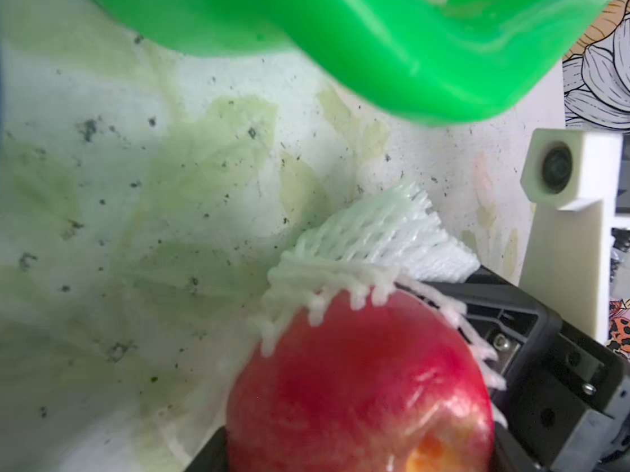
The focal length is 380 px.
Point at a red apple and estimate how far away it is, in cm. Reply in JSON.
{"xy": [360, 425], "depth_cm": 7.3}
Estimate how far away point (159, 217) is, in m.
0.12
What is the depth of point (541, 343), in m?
0.16
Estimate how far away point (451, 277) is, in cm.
15.7
